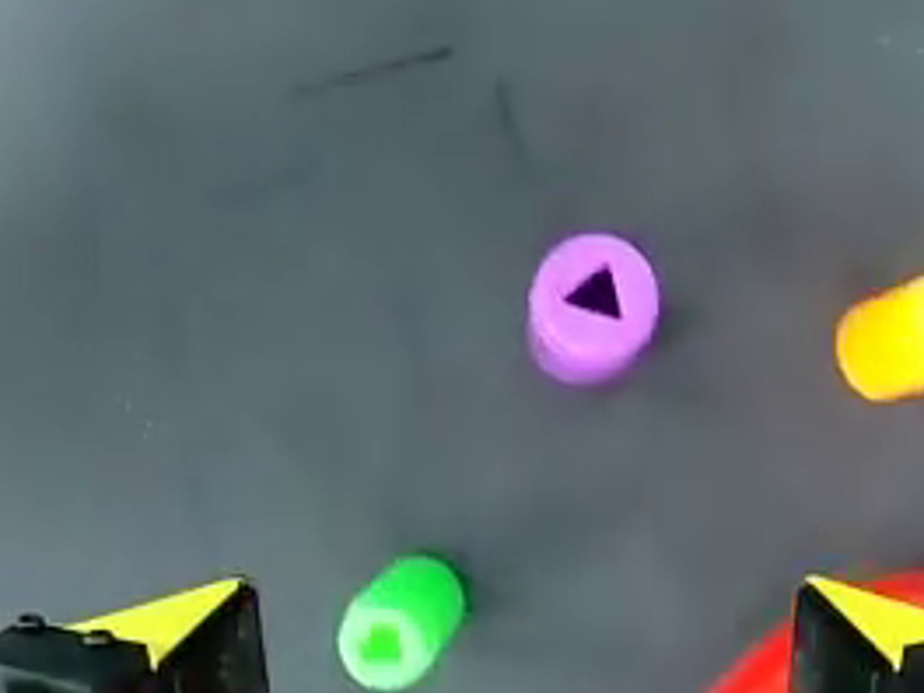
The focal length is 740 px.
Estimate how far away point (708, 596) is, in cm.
21.5
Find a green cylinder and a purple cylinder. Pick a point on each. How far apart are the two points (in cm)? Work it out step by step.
Green cylinder: at (397, 628), depth ≈ 16.4 cm
Purple cylinder: at (589, 306), depth ≈ 18.0 cm
Gap across the image ≈ 8.9 cm
Depth gap = 18.0 − 16.4 = 1.6 cm
Total distance = √(gap across the image² + depth gap²) = √(8.9² + 1.6²) = 9.0 cm
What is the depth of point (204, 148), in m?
0.241
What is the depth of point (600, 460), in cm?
22.2
